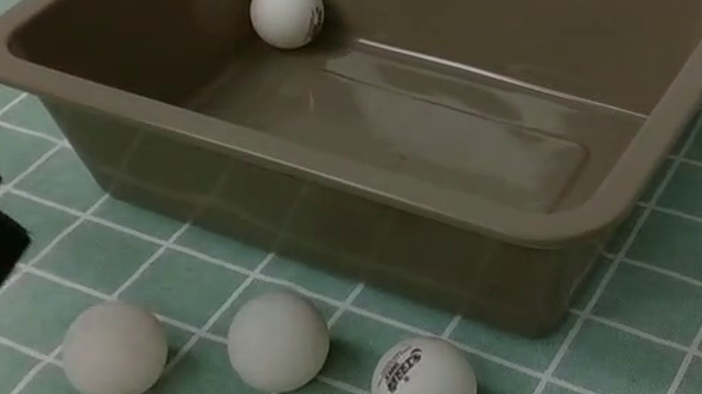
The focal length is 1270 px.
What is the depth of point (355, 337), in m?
0.547
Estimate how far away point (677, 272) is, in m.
0.572
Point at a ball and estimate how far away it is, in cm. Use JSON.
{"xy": [280, 331], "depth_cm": 50.2}
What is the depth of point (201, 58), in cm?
67.7
